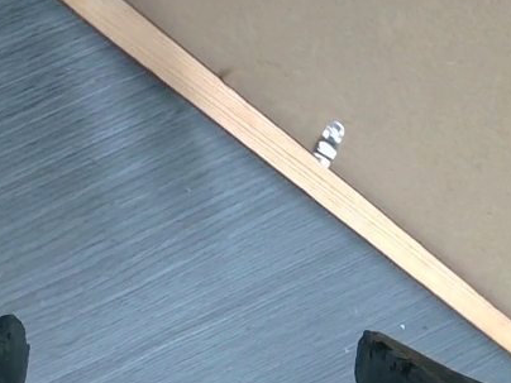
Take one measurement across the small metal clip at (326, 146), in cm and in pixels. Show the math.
True span ≈ 2.1 cm
Opposite edges: (320, 164), (337, 121)
Span in the image = √((337 - 320)² + (164 - 121)²) = 46 px
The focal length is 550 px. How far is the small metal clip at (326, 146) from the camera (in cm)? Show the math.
Distance from the camera = focal length · true span / span in the image = 550 · 2.1 / 46 = 25.1 cm
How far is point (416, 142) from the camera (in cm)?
26.3
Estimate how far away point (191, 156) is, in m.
0.245
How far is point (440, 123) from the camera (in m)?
0.262
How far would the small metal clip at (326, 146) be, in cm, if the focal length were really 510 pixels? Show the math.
Distance from the camera = focal length · true span / span in the image = 510 · 2.1 / 46 = 23.3 cm
